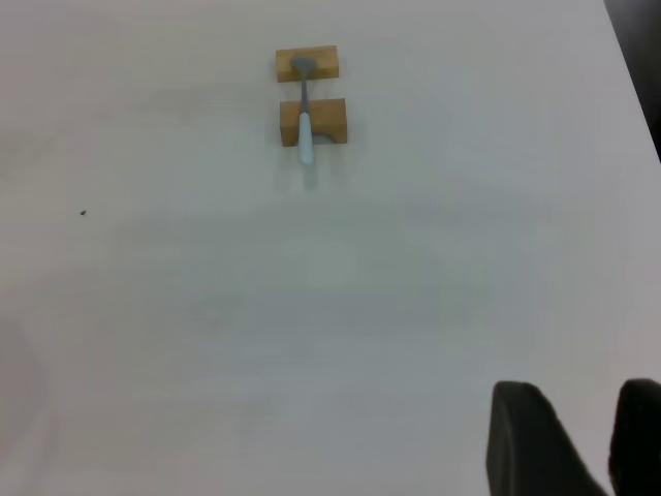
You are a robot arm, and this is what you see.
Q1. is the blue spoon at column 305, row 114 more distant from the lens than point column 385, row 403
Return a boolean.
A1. True

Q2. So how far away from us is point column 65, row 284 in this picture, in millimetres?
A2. About 521 millimetres.

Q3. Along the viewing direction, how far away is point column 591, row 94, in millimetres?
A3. About 626 millimetres.

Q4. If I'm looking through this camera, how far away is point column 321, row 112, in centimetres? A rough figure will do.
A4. About 57 centimetres.

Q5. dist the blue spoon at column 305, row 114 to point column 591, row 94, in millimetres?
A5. About 289 millimetres.

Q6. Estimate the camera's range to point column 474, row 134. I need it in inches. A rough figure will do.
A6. About 24 inches.

